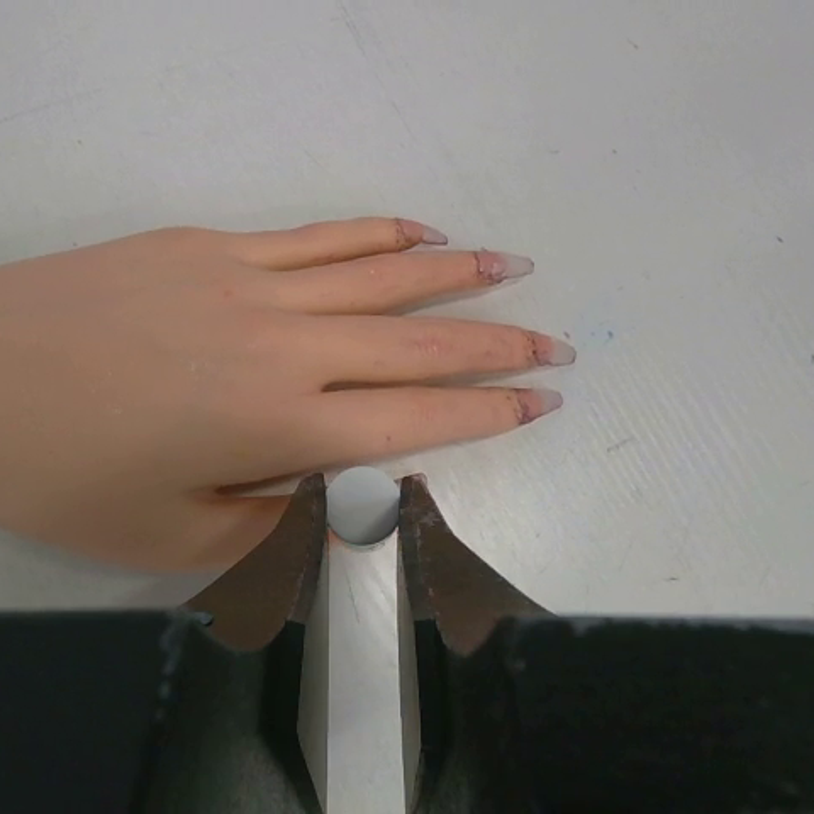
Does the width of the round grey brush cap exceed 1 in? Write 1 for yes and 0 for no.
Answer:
0
